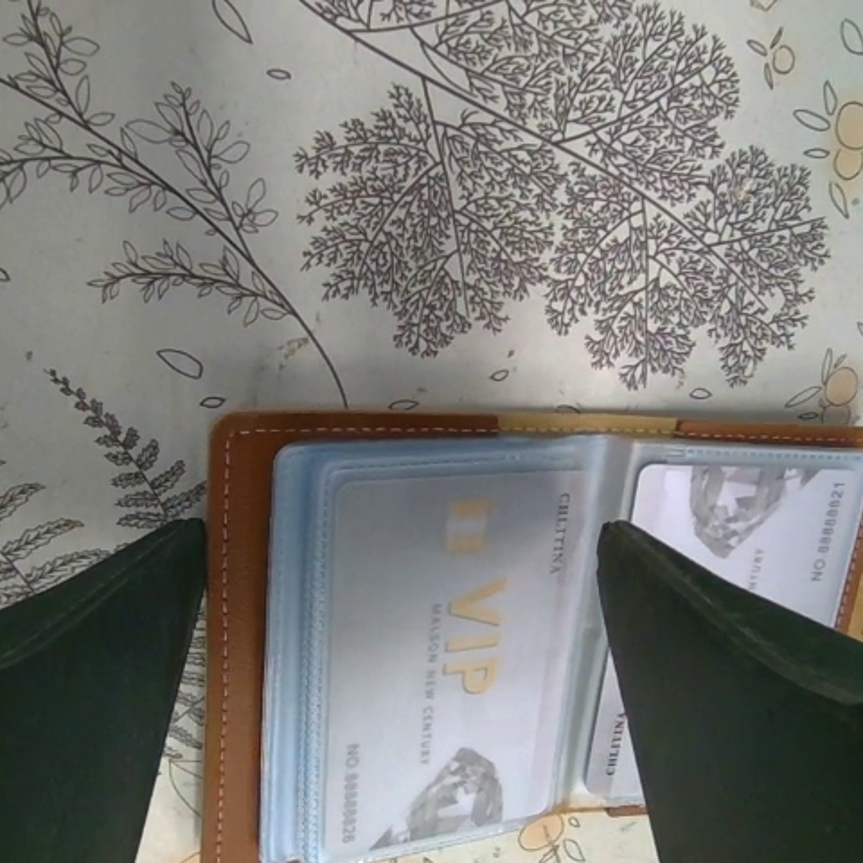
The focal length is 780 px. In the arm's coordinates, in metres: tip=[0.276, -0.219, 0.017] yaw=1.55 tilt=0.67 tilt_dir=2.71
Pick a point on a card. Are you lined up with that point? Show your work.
Card: pixel (455, 579)
Going straight down, the gripper lands at: (402, 537)
Gap right in the image ≈ 0.010 m
Gap up in the image ≈ -0.011 m
Image right, in the arm's axes = (cos(yaw), sin(yaw)) = (cos(1.55), sin(1.55)) = (0.021, 1.000)
Image up, in the arm's axes = (-sin(yaw), cos(yaw)) = (-1.000, 0.021)
Move = gap right × image right + gap up × image up = 0.010 × (0.021, 1.000) + (-0.011) × (-1.000, 0.021) = (0.011, 0.010) m
Target = tip + move = (0.276, -0.219) + (0.011, 0.010) = (0.287, -0.209) m
Length of the move = √(0.011² + 0.010²) = 0.015 m
Lined up (within 0.02 m)? 0.015 < 0.02, so yes
